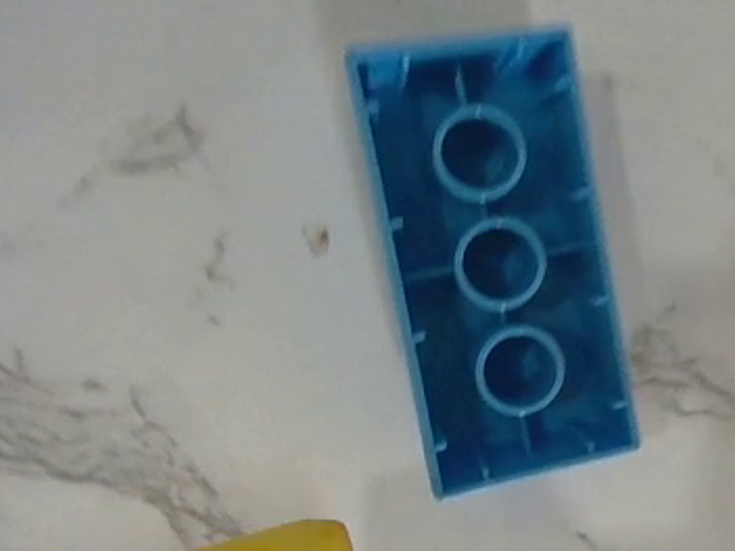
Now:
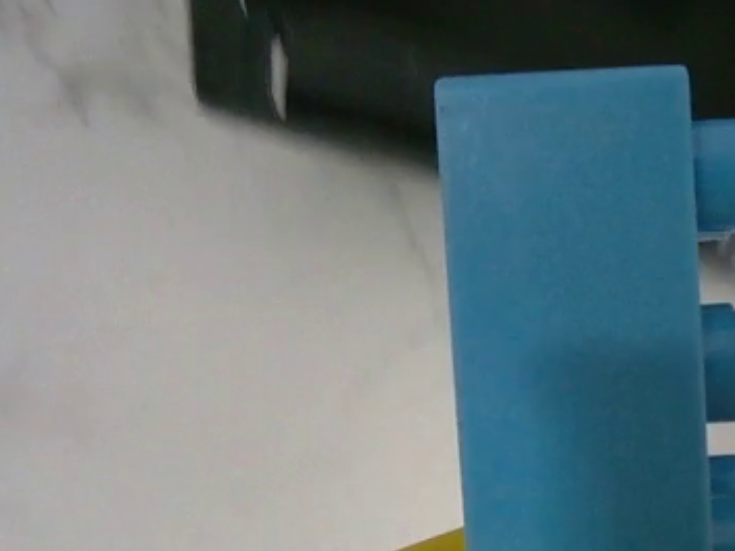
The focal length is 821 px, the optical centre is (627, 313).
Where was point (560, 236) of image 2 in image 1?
moved
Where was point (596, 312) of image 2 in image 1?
moved
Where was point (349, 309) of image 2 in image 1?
out of view
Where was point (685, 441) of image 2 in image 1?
moved
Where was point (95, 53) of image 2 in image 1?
out of view
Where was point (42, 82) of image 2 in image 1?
out of view
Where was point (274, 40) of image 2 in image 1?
out of view
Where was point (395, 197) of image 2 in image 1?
out of view
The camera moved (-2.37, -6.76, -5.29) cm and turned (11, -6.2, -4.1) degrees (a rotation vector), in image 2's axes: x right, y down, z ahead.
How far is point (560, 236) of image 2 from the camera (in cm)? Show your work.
Match in image 1: it moved, so can't triangulate
Estimated depth ≈ 6.4 cm
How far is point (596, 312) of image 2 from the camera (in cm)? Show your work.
Match in image 1: it moved, so can't triangulate
Estimated depth ≈ 6.4 cm
